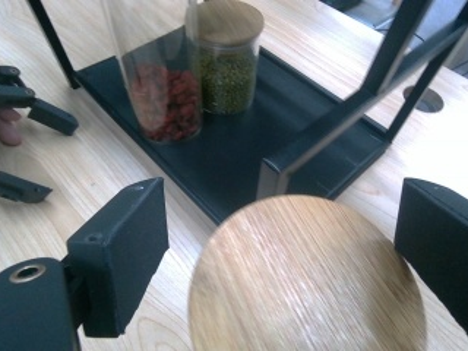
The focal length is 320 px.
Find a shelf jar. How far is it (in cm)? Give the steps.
Location: (155, 53)
Edge pixels: (121, 72), (196, 69)
Size in the image = √((196 - 121)² + (72 - 69)²) = 75 px
Actual size ≈ 5.7 cm
Distance from the camera = focal length × actual size / size in the image = 320 × 5.7 / 75 = 24.3 cm
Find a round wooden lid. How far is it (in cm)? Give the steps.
Location: (304, 285)
Edge pixels: (194, 273), (409, 272)
Size in the image = √((409 - 194)² + (273 - 272)²) = 215 px
Actual size ≈ 6.3 cm
Distance from the camera = focal length × actual size / size in the image = 320 × 6.3 / 215 = 9.4 cm
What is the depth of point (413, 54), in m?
0.192
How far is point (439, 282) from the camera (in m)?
0.079
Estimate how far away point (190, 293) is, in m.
0.089
